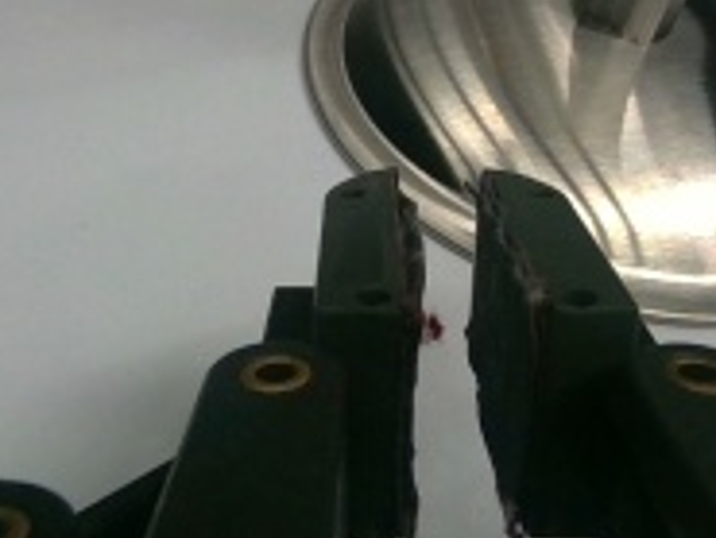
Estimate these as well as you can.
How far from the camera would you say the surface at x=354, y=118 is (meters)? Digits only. 0.179
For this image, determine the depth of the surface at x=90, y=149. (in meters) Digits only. 0.169
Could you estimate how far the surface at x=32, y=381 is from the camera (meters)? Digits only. 0.134
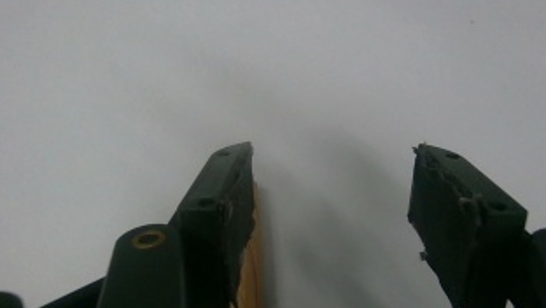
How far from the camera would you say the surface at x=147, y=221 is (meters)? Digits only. 0.148
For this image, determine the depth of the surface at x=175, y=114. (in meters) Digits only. 0.167
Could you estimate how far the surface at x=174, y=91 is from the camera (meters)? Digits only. 0.171
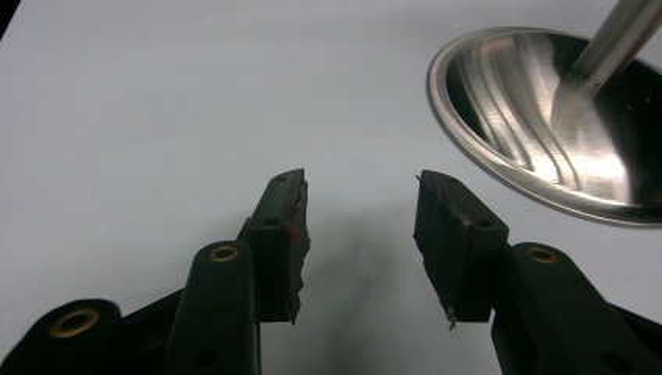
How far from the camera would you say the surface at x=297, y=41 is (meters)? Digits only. 0.203
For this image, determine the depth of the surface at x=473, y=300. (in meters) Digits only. 0.072
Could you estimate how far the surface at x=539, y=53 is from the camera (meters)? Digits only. 0.191
